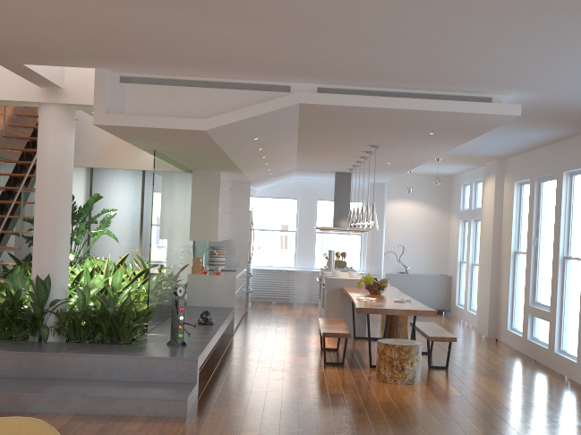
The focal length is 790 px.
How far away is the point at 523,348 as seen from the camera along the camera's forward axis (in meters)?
10.4

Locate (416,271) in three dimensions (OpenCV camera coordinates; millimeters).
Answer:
(2525, 1084, 15731)

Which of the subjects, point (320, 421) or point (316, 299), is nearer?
point (320, 421)

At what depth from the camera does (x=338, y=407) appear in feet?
22.2

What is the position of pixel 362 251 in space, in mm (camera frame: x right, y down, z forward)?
(1484, 714, 16355)

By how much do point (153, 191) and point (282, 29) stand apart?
12.6ft

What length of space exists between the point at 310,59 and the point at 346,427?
2795 mm

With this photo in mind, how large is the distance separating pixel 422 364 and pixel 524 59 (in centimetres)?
484

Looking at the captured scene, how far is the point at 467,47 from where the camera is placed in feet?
16.2

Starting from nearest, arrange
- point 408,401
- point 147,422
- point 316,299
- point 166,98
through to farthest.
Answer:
point 147,422
point 166,98
point 408,401
point 316,299

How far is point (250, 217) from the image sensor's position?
545 inches

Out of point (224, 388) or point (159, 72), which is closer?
point (159, 72)

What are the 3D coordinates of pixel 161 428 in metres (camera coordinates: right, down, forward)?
(-0.95, 1.56, 5.91)

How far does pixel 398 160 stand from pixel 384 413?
16.5 ft

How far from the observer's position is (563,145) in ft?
30.2

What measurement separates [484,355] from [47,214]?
564cm

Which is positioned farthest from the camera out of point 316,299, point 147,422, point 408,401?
point 316,299

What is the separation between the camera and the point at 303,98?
251 inches

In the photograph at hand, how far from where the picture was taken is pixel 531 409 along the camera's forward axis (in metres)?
6.95

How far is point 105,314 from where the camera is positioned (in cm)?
747

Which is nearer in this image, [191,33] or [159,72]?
[191,33]

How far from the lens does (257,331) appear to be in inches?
454

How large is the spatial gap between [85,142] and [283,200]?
549cm
